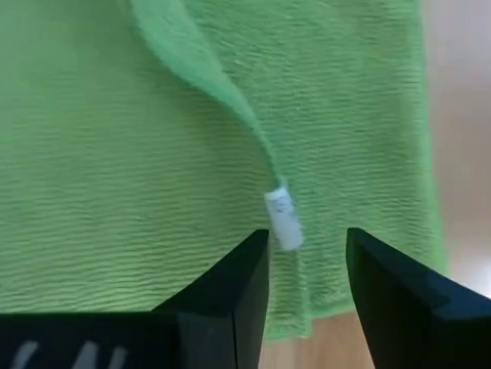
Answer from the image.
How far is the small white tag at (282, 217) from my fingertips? 1.2 centimeters
